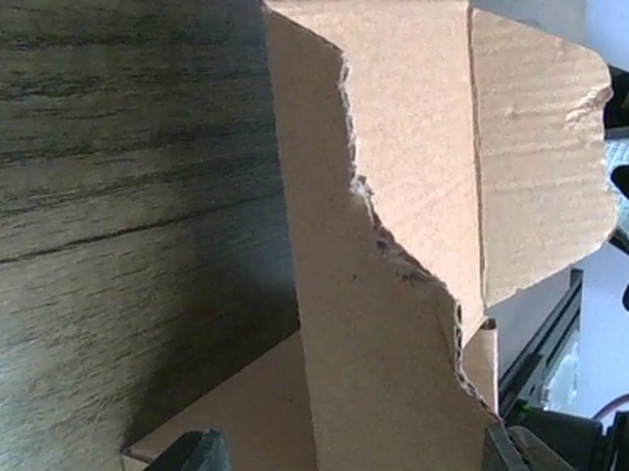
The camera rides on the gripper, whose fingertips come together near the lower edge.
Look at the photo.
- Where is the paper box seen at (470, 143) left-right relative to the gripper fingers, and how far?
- Best guess: 34 mm right.
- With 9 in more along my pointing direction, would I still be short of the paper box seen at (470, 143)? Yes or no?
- no
